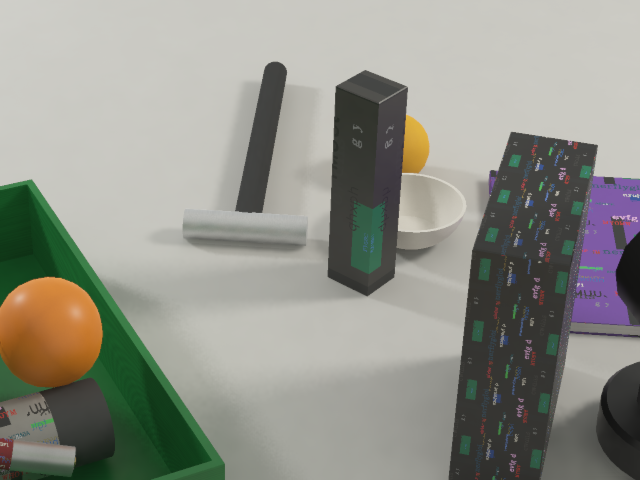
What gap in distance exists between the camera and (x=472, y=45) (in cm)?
172.9

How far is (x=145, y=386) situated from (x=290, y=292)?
22.5 centimetres

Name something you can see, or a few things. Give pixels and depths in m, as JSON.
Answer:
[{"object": "hammer", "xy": [254, 183], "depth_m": 1.417}]

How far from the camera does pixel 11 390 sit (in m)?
1.193

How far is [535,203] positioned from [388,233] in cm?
26.1

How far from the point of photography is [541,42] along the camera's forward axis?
1.741m

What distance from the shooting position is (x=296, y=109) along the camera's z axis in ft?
5.221

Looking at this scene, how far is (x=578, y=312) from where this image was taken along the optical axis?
50.66 inches

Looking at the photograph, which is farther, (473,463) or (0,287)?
(0,287)

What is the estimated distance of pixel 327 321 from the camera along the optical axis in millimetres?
1286

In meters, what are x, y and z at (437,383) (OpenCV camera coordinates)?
(0.093, 0.114, 1.221)

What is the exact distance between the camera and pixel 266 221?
1366 mm

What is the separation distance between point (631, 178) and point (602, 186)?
3.4 cm

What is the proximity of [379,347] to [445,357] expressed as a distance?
0.179ft

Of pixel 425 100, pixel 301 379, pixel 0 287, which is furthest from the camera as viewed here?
pixel 425 100

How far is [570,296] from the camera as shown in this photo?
1093 mm

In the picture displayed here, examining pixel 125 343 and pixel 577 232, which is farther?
pixel 125 343

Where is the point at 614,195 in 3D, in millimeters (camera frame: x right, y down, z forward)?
(277, -42, 1445)
